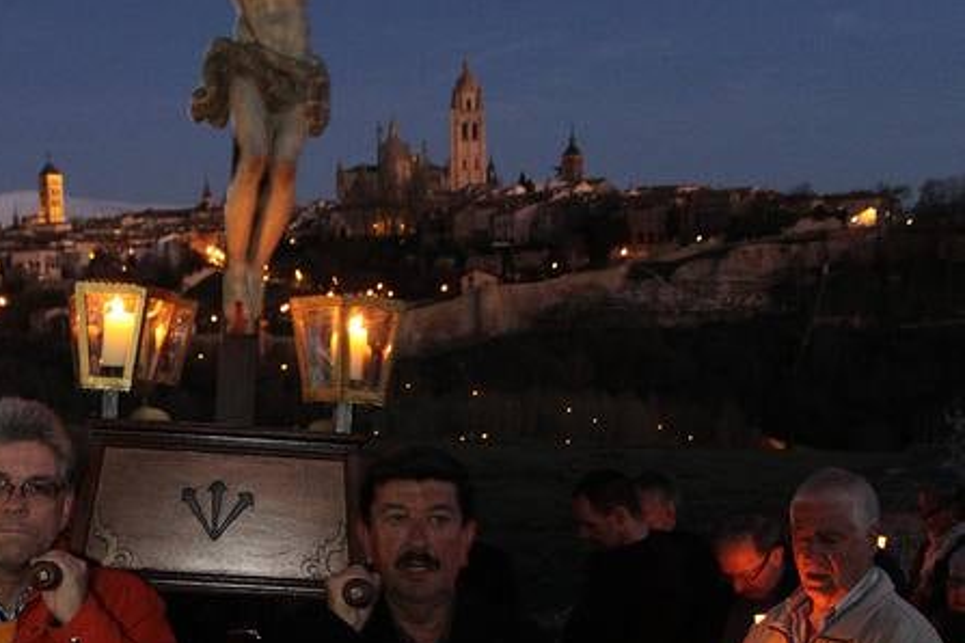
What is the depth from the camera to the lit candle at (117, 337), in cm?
566.8
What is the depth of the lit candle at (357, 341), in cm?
575.4
